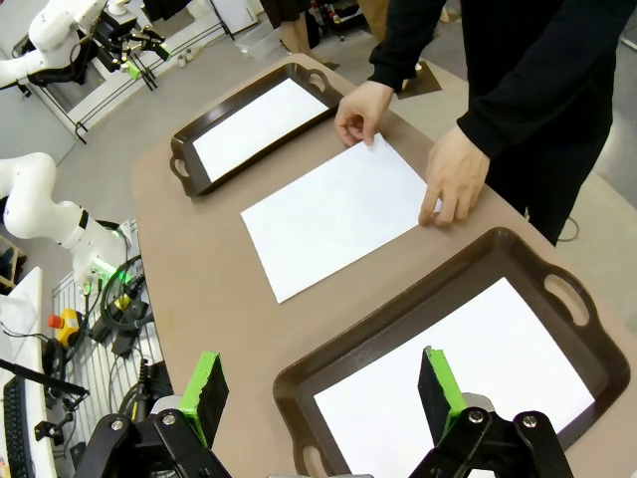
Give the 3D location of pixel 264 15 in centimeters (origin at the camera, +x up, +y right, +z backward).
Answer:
(283.4, -67.8, -365.7)

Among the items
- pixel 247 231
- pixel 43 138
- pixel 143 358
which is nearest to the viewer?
pixel 247 231

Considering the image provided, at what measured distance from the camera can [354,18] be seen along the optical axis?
2.641m

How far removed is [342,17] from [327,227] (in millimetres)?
2854

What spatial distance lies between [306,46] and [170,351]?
7.562ft

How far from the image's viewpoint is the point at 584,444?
0.296m

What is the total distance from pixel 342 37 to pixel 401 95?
1112 millimetres

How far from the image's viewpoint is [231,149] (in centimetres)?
77.5

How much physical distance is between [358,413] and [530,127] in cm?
43.7

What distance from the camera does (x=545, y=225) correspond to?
2.694 ft

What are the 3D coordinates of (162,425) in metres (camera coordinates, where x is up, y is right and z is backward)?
(-0.049, -0.044, -0.085)

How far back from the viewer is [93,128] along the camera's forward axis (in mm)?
3824

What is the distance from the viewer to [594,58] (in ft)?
1.030

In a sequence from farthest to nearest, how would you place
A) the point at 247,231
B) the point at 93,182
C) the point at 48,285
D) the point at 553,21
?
1. the point at 93,182
2. the point at 48,285
3. the point at 247,231
4. the point at 553,21

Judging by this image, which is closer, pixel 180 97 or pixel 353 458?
pixel 353 458

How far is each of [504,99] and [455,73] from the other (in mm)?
2015

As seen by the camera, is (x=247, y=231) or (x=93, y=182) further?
(x=93, y=182)

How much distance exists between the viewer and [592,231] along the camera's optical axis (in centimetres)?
125.0

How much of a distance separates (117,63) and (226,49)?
3610mm

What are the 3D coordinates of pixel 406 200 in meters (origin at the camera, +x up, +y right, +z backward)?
(0.079, 0.137, -0.559)

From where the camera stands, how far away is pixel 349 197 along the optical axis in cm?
59.8

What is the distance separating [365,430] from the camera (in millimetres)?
398

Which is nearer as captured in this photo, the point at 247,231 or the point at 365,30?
the point at 247,231
